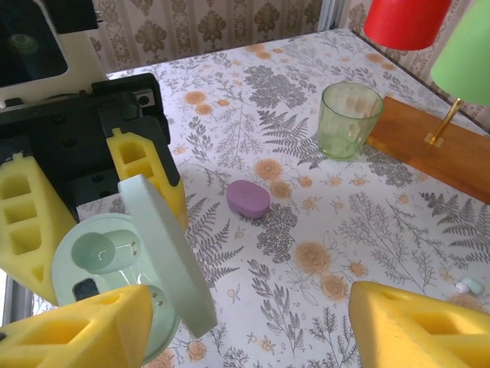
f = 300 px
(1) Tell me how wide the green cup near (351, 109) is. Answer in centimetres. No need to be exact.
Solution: About 7 centimetres.
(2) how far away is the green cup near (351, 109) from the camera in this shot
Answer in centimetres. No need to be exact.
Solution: About 45 centimetres.
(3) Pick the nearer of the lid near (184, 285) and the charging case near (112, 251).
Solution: The lid.
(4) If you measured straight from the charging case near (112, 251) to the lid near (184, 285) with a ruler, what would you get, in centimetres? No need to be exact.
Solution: About 5 centimetres.
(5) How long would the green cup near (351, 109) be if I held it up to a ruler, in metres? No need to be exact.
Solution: About 0.11 metres.
